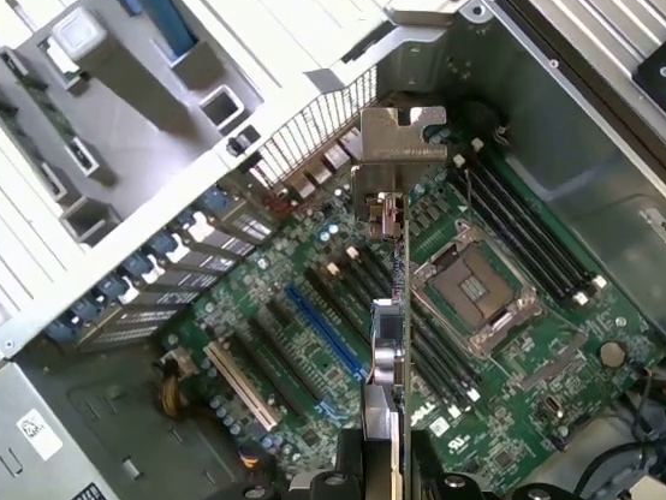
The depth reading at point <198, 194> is twenty-six centimetres.
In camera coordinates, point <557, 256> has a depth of thirty-eight centimetres.
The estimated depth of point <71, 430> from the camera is twenty-six centimetres.
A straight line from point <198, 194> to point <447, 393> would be twenty-five centimetres long.
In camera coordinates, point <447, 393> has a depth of thirty-seven centimetres.
